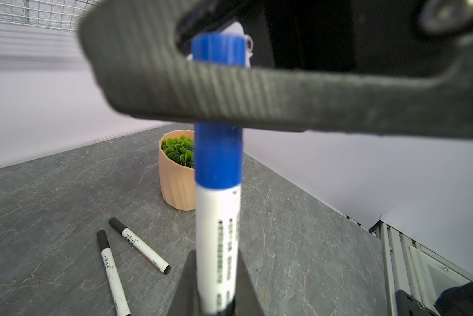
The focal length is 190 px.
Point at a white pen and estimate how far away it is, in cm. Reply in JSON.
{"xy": [160, 263], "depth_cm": 29.6}
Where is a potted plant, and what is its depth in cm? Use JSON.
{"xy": [176, 142], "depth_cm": 37.4}
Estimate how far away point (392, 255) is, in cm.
45.2
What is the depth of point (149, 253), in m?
0.30
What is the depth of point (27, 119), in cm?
39.9
